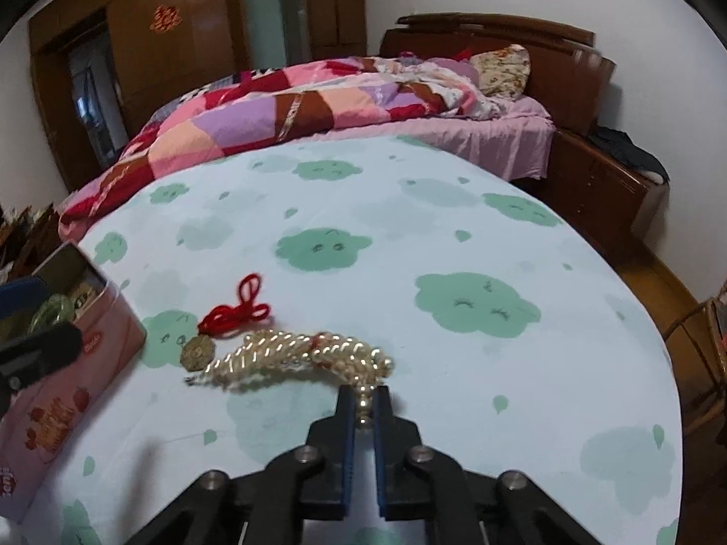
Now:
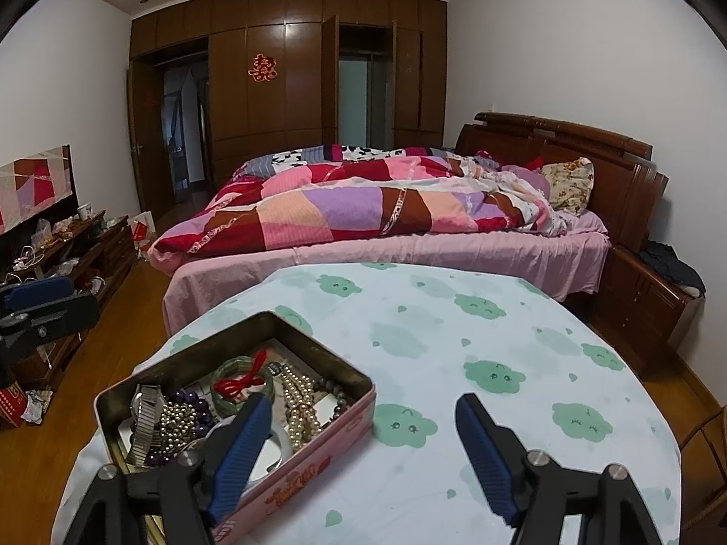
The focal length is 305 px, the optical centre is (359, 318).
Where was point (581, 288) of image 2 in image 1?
[525, 174]
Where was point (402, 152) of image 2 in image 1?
[317, 65]
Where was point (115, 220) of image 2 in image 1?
[40, 212]
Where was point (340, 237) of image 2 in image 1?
[229, 154]
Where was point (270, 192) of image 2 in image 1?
[164, 131]
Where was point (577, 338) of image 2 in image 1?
[476, 188]
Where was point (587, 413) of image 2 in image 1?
[486, 287]
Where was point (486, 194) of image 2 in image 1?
[400, 84]
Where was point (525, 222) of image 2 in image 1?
[448, 107]
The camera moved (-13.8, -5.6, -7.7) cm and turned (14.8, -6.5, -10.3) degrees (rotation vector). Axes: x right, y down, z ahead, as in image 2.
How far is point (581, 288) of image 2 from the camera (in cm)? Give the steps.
Same point in image 1: (525, 174)
Lens distortion: too large to triangulate
Estimated depth ≈ 119.4 cm
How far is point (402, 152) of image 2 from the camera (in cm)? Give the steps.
Same point in image 1: (317, 65)
Lens distortion: too large to triangulate
Estimated depth ≈ 202.2 cm
